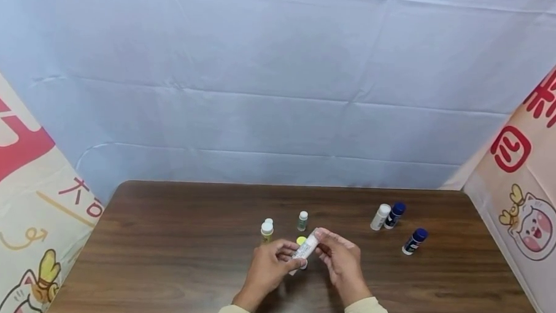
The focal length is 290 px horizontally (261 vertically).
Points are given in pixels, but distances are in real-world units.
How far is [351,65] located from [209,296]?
0.593 metres

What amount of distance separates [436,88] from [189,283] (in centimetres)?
68.4

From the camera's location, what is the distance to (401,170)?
0.791m

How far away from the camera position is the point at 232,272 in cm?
67.1

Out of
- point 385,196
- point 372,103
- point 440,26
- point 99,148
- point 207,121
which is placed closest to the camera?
point 440,26

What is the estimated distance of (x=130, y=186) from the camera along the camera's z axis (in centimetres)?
84.7

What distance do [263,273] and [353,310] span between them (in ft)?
0.514

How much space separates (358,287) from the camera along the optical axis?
476mm

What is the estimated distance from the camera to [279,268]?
20.41 inches

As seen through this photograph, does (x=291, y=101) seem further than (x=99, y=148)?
No

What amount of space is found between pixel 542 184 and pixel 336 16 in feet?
1.734

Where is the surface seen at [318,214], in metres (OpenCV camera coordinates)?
(0.109, 0.172, 0.782)

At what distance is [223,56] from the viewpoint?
529 mm

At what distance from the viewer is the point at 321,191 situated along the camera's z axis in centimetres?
85.9

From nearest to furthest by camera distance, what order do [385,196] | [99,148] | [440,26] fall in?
[440,26] < [99,148] < [385,196]

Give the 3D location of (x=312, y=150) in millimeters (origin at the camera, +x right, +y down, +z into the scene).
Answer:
(86, -17, 716)

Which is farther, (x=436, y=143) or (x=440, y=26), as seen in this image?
(x=436, y=143)

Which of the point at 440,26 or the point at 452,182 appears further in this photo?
the point at 452,182

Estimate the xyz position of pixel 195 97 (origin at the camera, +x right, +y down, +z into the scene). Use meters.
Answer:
(-0.169, -0.134, 0.607)

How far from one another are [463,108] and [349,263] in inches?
16.54

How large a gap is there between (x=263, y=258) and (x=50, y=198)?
1.651 feet

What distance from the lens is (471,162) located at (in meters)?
0.752

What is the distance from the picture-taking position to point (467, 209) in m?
0.788
